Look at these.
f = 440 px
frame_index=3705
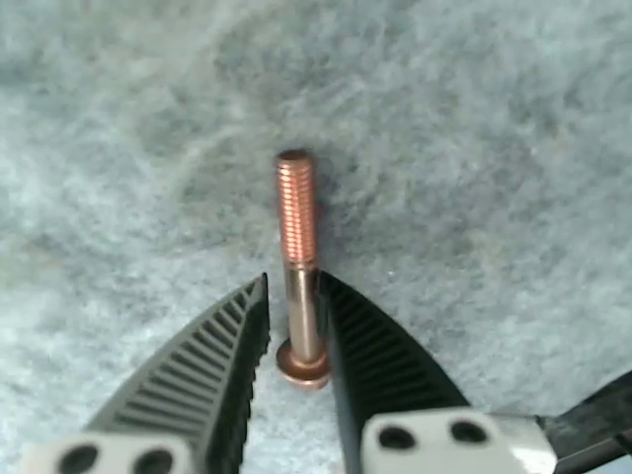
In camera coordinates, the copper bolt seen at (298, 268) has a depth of 12.6cm.
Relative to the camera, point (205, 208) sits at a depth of 12.1cm.
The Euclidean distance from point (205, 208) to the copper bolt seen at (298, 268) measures 3.0cm.
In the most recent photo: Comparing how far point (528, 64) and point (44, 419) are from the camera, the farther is point (44, 419).
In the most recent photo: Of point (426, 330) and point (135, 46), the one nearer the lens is point (135, 46).
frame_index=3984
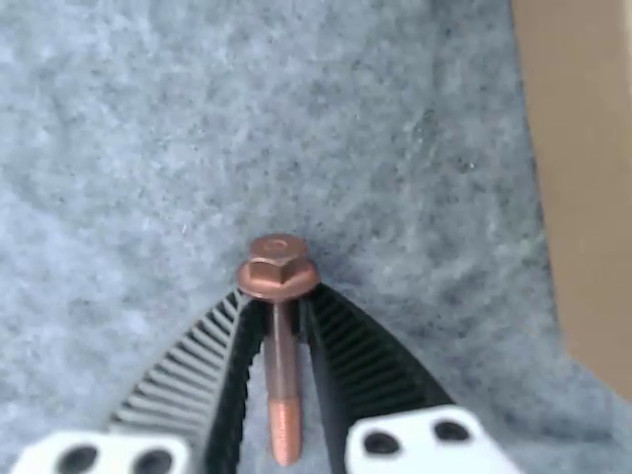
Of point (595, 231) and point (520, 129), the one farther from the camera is point (520, 129).
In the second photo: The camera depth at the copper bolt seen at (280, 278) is 11.1cm.
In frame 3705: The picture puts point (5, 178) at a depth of 11.5cm.
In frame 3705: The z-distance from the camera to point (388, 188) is 12.1cm.
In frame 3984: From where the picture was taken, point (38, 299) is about 13.0cm away.
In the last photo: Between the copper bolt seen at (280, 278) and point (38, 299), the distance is 7.5cm.
